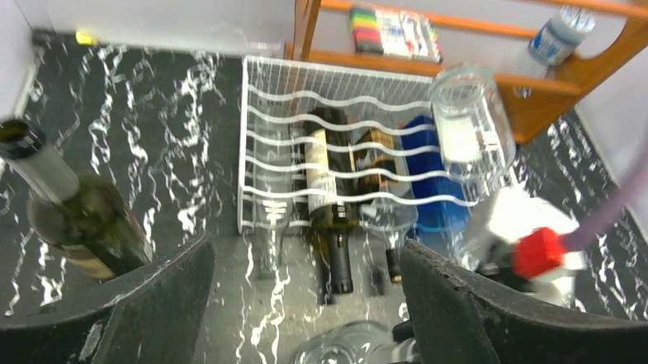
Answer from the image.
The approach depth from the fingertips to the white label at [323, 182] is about 26.3 cm.
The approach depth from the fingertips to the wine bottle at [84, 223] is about 9.5 cm.
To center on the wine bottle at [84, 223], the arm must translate left.
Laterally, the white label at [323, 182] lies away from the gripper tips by 2.0 cm to the right.
